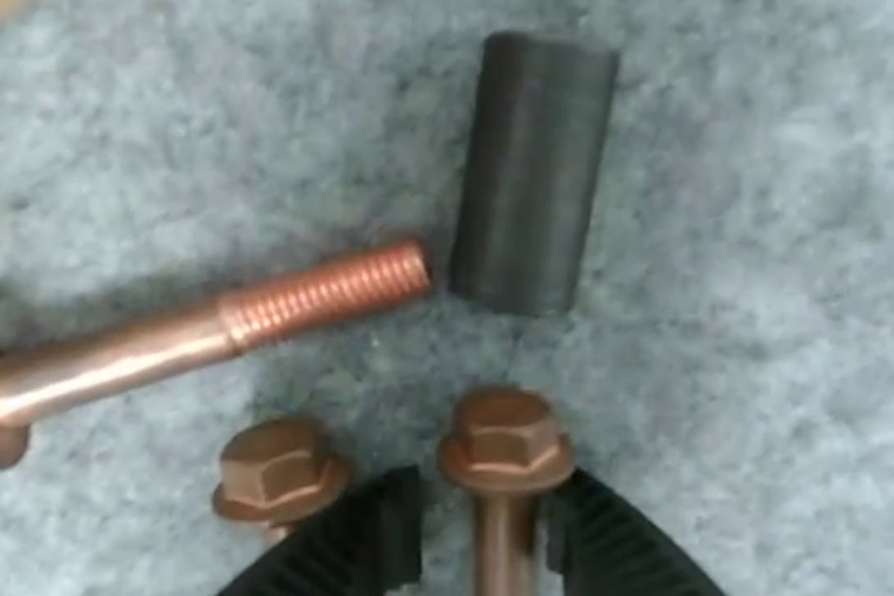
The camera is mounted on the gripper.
<question>Planning a pinch grasp: is the copper-coloured hex-head bolt at (280, 469) narrower than the 0.75 cm finger gap? Yes or no?</question>
<answer>No</answer>
<question>Give me the depth of the copper-coloured hex-head bolt at (280, 469). I need it in cm. Leave out the unit.</question>
<answer>10.5</answer>
